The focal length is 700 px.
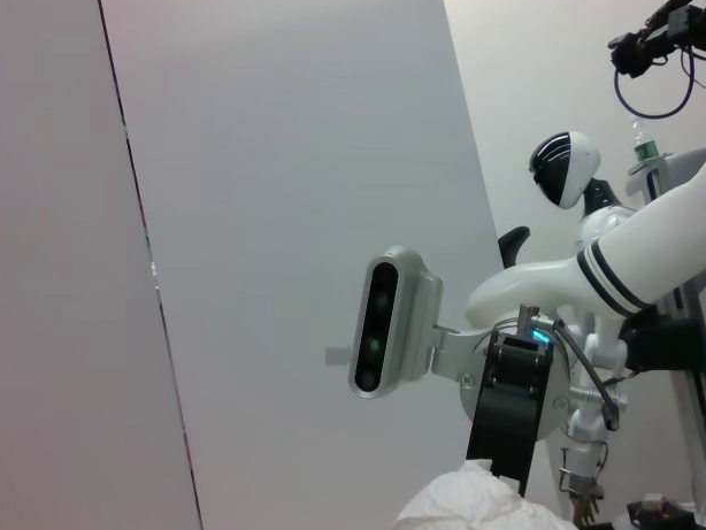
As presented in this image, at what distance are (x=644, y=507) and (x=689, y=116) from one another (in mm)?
1243

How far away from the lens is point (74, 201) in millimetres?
701

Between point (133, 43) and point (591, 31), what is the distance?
1.97 m

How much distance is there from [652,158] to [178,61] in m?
1.49

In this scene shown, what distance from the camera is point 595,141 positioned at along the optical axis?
2387mm

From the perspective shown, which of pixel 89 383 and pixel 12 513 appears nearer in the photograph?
pixel 12 513

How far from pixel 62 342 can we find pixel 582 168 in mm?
1618

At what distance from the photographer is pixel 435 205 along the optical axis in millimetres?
772

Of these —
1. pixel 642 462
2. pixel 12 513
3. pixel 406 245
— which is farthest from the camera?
pixel 642 462

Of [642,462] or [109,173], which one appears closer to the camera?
[109,173]

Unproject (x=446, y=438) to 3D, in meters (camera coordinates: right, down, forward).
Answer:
(0.101, 0.188, 0.763)

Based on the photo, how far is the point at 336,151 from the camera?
0.79 meters

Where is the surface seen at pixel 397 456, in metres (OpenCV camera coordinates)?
(0.048, 0.210, 0.769)

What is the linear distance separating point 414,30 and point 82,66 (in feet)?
1.21

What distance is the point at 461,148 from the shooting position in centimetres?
77.0

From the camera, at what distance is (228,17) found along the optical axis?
81.7 centimetres

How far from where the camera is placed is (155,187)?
0.82 meters

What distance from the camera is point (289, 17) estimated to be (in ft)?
2.64

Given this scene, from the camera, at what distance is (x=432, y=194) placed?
2.535 ft

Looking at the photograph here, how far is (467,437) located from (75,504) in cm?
39.5

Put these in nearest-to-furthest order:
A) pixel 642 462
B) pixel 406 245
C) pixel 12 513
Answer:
pixel 12 513
pixel 406 245
pixel 642 462

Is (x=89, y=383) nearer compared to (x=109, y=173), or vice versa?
(x=89, y=383)

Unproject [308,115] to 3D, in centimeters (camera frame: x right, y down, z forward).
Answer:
(-5.0, -17.0, 79.7)
